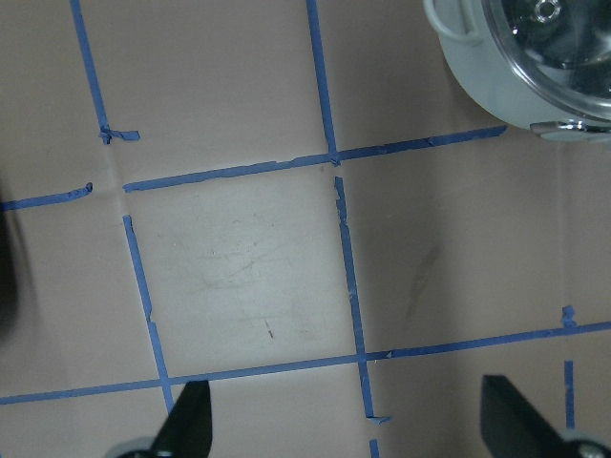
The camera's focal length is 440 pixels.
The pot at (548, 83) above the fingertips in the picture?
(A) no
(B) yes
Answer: B
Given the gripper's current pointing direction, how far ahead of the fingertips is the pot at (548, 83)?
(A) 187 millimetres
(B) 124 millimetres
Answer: A
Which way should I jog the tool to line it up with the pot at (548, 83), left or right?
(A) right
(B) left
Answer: A
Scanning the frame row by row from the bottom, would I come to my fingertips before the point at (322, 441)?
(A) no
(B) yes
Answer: A
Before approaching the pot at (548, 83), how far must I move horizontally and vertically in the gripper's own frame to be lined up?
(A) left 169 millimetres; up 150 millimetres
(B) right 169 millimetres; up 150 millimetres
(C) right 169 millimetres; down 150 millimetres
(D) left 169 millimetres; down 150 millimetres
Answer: B
